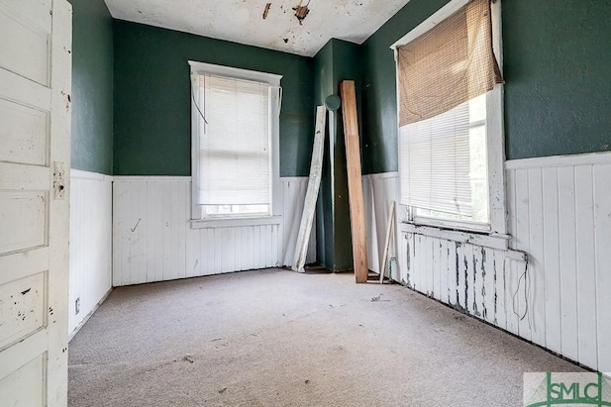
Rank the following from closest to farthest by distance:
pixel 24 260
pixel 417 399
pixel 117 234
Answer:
pixel 24 260 < pixel 417 399 < pixel 117 234

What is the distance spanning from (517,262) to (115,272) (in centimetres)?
370

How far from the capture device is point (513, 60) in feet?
6.60

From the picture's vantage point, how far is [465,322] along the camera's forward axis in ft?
7.38

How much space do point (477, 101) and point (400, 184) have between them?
1077 millimetres

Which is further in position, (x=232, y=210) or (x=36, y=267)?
(x=232, y=210)

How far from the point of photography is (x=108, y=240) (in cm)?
307

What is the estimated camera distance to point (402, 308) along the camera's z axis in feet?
8.31

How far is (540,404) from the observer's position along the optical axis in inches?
53.8

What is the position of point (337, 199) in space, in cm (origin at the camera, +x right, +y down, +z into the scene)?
(40, -5, 370)

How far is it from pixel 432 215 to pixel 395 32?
6.51ft

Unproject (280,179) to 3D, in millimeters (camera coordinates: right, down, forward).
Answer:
(-331, -317, 3978)

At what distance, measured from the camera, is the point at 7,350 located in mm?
1101

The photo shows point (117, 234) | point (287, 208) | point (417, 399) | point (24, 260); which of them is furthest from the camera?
point (287, 208)

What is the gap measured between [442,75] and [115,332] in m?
3.29

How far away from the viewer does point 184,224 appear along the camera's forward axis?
11.5 feet

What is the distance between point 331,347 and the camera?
1907 mm

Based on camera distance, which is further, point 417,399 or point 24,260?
point 417,399

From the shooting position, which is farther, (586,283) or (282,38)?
(282,38)

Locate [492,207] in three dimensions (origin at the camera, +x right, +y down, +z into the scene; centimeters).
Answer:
(137, 3, 215)

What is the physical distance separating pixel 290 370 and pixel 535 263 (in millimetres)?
1680

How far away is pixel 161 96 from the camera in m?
3.42

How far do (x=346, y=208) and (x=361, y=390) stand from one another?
2438 millimetres
